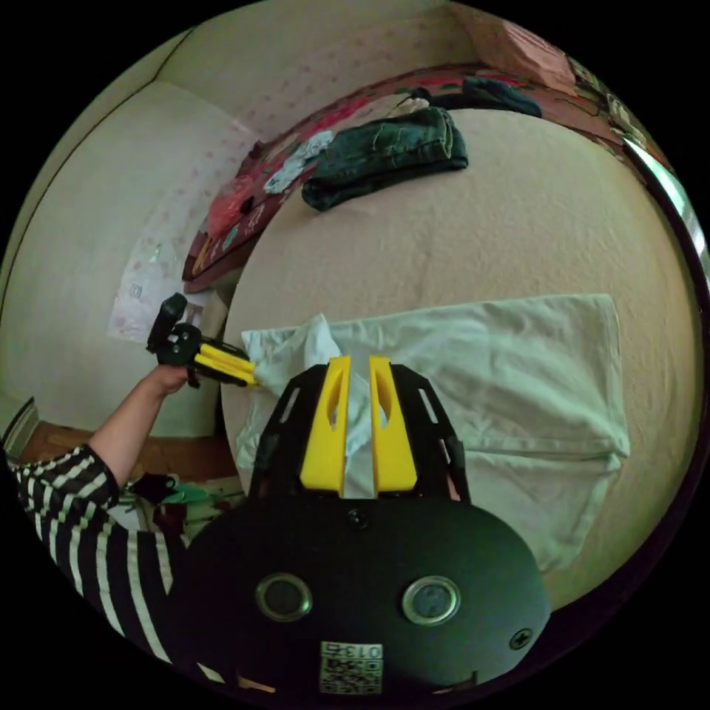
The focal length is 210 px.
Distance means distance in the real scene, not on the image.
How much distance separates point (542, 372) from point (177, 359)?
1.331ft

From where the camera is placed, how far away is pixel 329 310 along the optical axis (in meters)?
0.26

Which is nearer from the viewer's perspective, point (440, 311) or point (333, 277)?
point (440, 311)

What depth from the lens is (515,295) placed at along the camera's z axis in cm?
14.7

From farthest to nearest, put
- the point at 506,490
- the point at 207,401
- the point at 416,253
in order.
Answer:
the point at 207,401, the point at 416,253, the point at 506,490

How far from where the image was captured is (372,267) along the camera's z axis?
23.5 cm

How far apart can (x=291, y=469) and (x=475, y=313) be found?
0.18 metres

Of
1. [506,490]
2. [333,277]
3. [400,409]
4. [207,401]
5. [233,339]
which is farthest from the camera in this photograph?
[207,401]

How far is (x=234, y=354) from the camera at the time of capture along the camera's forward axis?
28.1 cm

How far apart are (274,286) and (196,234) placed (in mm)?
1513

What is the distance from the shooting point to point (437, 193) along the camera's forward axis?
0.20m

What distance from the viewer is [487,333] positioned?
0.16 m

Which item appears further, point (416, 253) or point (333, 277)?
point (333, 277)

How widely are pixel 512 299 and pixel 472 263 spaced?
52 millimetres

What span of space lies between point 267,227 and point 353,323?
0.41 meters

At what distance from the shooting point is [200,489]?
646mm

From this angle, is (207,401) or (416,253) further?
(207,401)

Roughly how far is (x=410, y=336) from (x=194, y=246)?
1.74 meters

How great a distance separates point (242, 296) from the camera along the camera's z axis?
41.0 centimetres

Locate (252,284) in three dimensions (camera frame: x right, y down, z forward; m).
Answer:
(-0.220, -0.160, 0.393)

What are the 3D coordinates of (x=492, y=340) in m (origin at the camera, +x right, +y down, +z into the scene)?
(0.115, -0.016, 0.153)

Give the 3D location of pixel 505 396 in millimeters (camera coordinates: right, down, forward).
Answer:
(120, 30, 140)

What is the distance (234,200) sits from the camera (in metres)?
0.78
